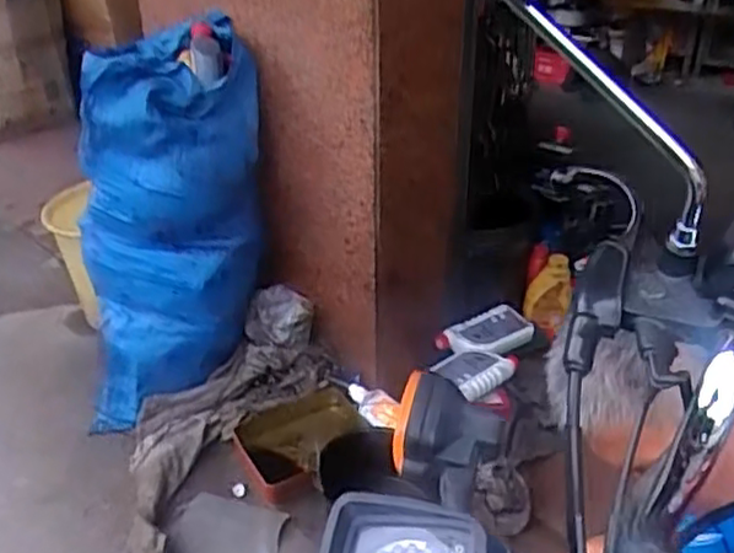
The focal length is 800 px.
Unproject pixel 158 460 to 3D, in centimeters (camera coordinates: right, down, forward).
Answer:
(-44.4, 39.2, 169.0)

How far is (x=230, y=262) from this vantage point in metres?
1.634

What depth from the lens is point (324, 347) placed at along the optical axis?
1.888m

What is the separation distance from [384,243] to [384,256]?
0.029 metres

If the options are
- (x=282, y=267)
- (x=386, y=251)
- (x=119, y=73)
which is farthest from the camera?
(x=282, y=267)

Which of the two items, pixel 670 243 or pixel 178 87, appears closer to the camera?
pixel 670 243

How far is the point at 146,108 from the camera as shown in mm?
1503

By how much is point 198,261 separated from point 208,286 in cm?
7.5

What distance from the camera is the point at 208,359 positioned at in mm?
1871

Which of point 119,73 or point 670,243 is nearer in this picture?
point 670,243

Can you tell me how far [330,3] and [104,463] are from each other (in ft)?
3.487

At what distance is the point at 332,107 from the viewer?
5.116 feet

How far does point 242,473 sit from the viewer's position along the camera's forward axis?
168.8 centimetres

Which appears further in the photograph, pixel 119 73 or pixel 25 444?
pixel 25 444

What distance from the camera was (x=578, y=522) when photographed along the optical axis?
41.4 centimetres

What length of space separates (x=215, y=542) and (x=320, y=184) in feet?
2.460

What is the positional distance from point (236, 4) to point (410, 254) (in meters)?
0.631

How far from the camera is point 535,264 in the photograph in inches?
74.28

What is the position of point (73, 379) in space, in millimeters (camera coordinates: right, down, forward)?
(-713, 249, 1919)

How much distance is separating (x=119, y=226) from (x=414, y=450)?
1183 millimetres

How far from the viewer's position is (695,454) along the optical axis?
0.410 metres

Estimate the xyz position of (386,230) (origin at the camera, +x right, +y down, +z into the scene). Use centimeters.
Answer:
(3.9, -9.4, 163.5)

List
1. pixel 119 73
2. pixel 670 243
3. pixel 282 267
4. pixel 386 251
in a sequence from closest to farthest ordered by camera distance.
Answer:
pixel 670 243 < pixel 119 73 < pixel 386 251 < pixel 282 267
